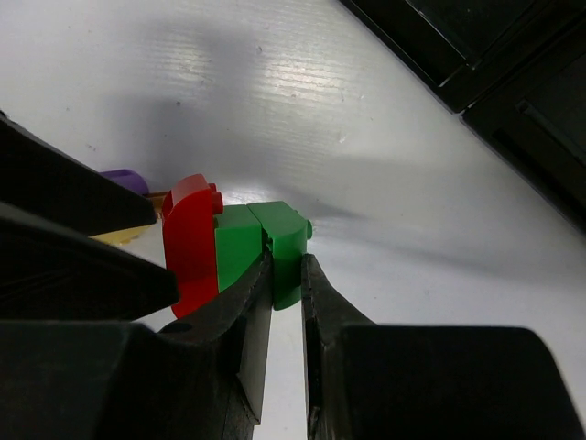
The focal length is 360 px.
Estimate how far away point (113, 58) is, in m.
0.23
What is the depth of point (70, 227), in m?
0.18
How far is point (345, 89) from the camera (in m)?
0.21
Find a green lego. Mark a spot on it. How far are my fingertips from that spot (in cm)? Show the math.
Where the fingertips would meet: at (287, 263), depth ≈ 14.9 cm
Green lego: at (239, 231), depth ≈ 14.2 cm
Forward = object depth - fingertip depth = 14.2 - 14.9 = -0.7 cm
Right of the fingertips ≈ -1.9 cm
Down from the fingertips ≈ -1.3 cm
Distance = √(forward² + right² + down²) = √((-0.7)² + (-1.9)² + (-1.3)²) = 2.4 cm
